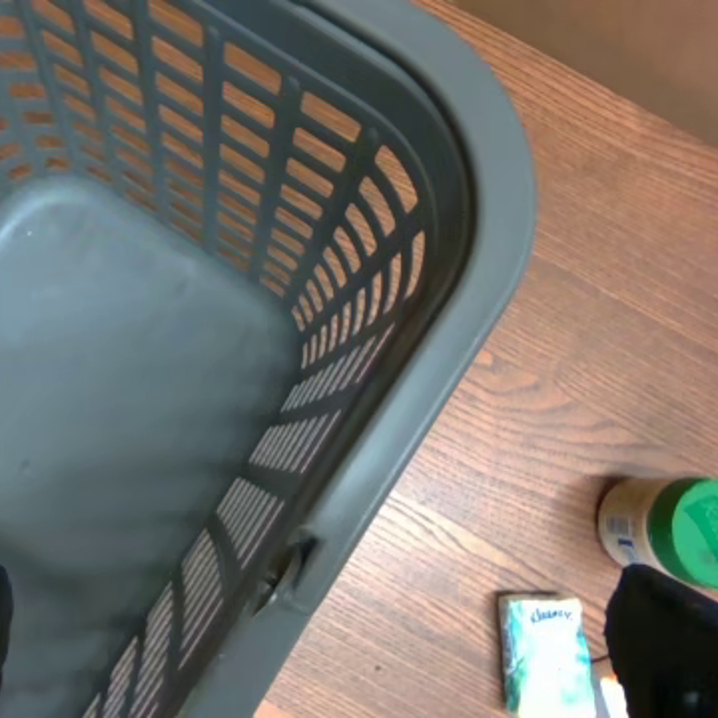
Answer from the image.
the jar at (689, 529) left-right relation to gripper: right
tool tip to the jar at (689, 529) along axis: 9.0 inches
